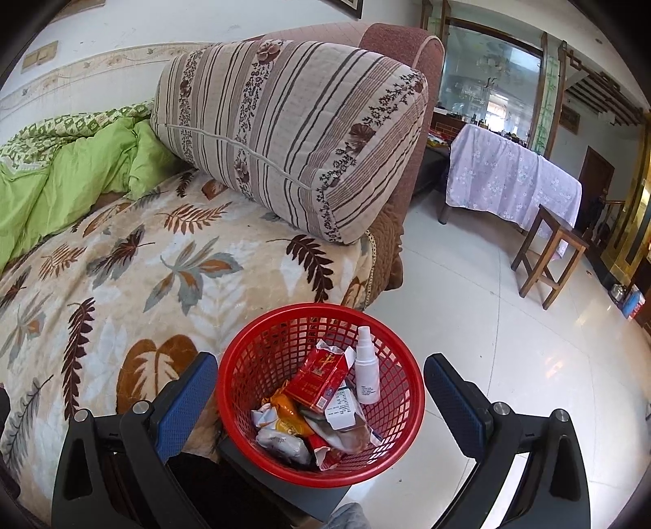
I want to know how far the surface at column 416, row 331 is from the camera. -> about 34.1 in
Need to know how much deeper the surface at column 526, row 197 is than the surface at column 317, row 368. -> about 34.4 in
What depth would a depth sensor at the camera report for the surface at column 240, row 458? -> about 10.8 in
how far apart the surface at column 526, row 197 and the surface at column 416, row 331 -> about 50.3 in
